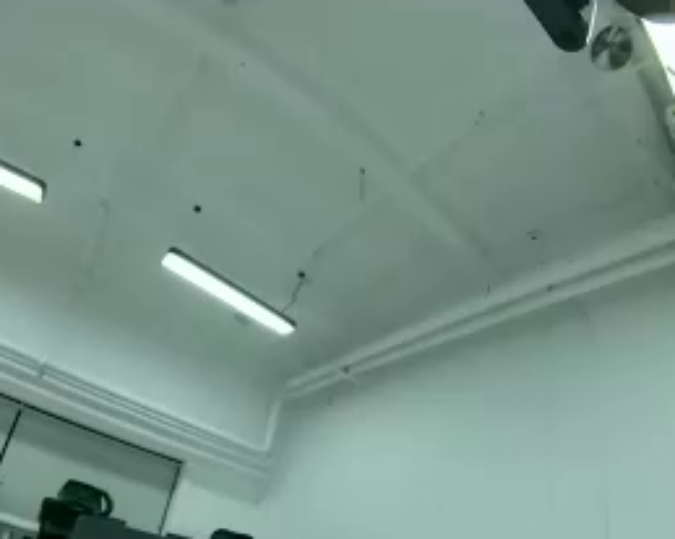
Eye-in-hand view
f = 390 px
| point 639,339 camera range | 2.20 metres. |
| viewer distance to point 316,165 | 2.93 metres. |
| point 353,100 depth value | 2.54 metres. |
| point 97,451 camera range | 3.26 metres. |
